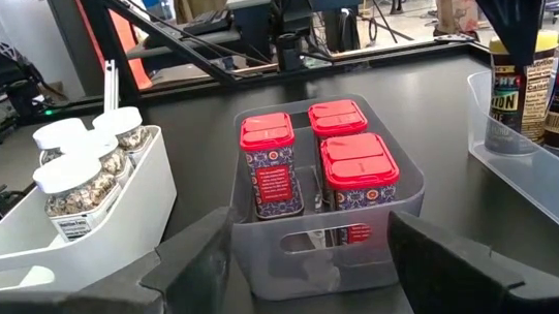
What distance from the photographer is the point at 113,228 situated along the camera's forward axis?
0.802ft

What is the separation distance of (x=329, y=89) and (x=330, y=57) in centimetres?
16.4

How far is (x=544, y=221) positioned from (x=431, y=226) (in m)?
0.271

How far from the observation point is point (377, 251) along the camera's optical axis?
230mm

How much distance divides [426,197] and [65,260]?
312 mm

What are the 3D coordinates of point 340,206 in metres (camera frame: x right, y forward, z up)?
(0.043, 0.237, -0.035)

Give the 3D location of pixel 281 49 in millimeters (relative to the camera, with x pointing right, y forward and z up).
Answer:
(5, 716, 228)

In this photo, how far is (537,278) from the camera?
62 millimetres

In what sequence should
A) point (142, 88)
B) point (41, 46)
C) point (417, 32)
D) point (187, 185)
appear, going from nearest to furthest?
point (187, 185)
point (142, 88)
point (417, 32)
point (41, 46)

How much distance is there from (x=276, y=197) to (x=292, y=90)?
41.3cm

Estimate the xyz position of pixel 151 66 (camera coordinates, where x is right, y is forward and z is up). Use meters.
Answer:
(-0.391, 1.032, 0.275)

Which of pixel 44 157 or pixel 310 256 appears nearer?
pixel 310 256

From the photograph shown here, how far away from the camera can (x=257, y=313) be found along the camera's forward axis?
0.249 meters

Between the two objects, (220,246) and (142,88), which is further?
(142,88)

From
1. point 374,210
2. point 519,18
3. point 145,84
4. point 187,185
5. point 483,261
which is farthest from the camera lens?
point 145,84

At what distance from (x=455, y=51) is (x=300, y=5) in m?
0.380

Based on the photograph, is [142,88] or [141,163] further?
[142,88]

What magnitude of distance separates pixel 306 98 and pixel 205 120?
19.4 cm

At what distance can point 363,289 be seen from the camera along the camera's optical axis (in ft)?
0.832

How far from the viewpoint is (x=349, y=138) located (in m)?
0.271

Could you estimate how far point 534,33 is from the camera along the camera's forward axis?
0.856 ft

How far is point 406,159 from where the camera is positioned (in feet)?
0.798

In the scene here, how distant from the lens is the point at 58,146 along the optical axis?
317 millimetres
